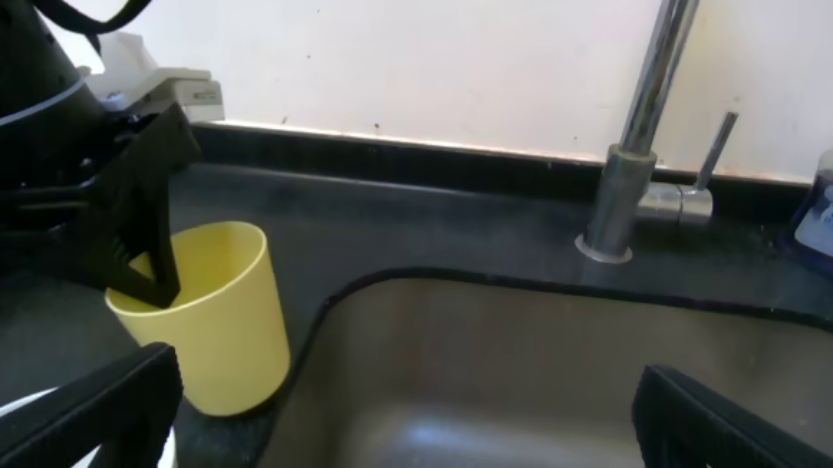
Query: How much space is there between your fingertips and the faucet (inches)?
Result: 13.4 in
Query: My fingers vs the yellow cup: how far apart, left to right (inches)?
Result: 3.4 in left
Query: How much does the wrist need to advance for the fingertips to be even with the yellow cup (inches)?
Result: 3.7 in
